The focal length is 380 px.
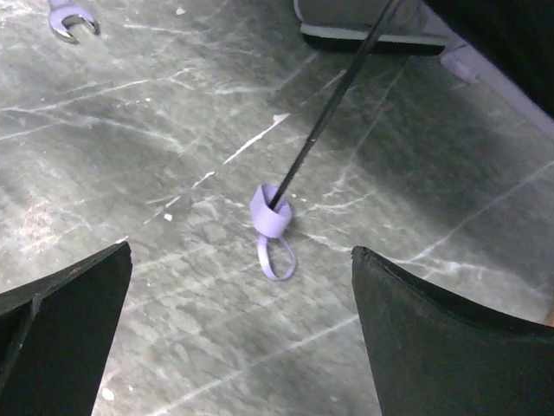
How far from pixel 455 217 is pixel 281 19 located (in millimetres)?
315

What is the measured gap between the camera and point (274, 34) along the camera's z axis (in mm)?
456

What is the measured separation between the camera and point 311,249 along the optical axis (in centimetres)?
35.2

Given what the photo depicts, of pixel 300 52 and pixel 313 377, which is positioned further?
pixel 300 52

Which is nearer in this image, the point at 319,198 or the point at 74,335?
the point at 74,335

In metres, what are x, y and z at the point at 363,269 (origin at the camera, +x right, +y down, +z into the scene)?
(0.030, 0.021, 0.133)

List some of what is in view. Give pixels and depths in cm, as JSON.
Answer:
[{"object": "small pale handle", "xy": [270, 215], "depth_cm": 31.1}]

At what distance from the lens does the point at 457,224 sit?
0.414m

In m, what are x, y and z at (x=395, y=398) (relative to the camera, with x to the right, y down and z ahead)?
(0.032, 0.052, 0.105)

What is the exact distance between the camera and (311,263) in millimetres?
346

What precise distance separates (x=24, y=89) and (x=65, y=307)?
32.9cm

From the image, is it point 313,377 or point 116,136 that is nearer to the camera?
point 313,377

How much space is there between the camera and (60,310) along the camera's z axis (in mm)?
92

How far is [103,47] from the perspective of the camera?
0.378 meters

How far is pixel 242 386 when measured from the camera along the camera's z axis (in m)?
0.287

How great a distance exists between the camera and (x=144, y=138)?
13.73 inches

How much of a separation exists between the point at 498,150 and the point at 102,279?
0.500m

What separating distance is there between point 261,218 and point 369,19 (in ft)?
1.130
